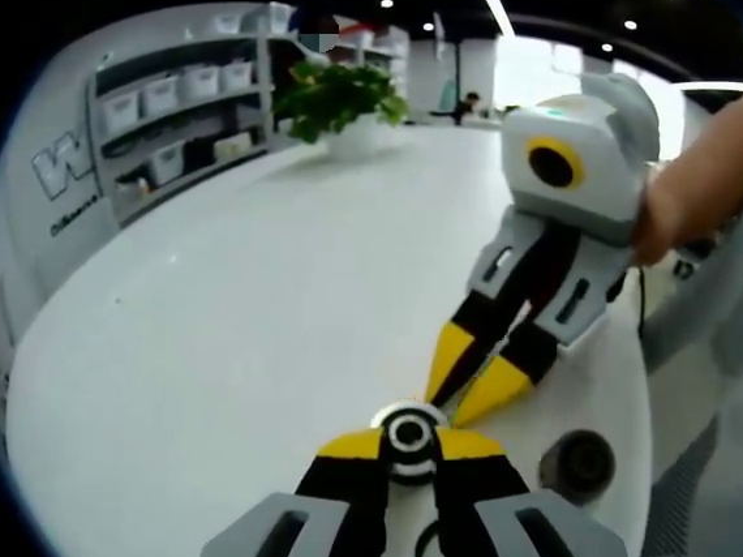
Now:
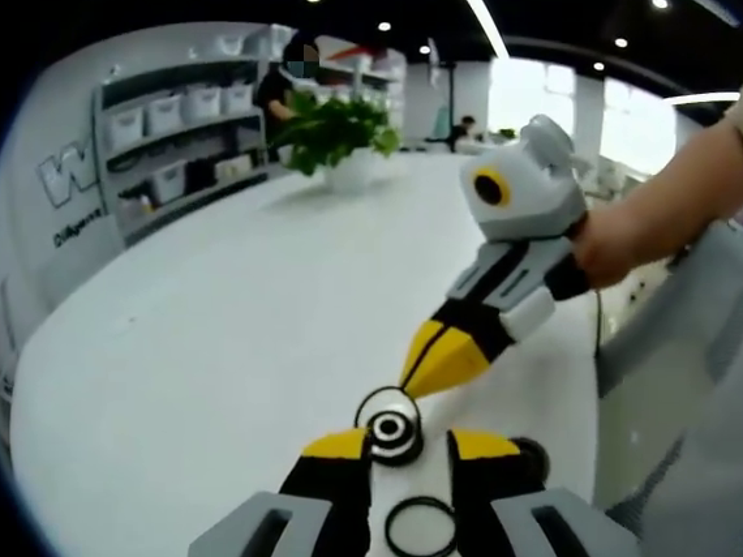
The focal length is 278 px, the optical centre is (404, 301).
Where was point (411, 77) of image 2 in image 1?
[414, 53]
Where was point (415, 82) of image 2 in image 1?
[419, 58]
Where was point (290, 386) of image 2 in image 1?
[289, 371]
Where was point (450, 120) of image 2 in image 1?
[456, 94]
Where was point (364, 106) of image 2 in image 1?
[369, 70]
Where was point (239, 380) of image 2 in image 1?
[228, 364]
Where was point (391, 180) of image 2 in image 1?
[399, 149]
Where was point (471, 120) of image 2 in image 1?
[475, 97]
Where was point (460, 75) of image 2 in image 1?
[466, 51]
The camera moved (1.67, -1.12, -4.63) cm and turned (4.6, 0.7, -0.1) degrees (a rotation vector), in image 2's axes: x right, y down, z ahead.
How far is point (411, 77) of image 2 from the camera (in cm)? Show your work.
In image 1: (414, 53)
Lens distortion: too large to triangulate
Estimated depth ~ 362.5 cm
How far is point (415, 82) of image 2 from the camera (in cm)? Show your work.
In image 1: (419, 58)
Lens distortion: too large to triangulate
Estimated depth ~ 366.8 cm
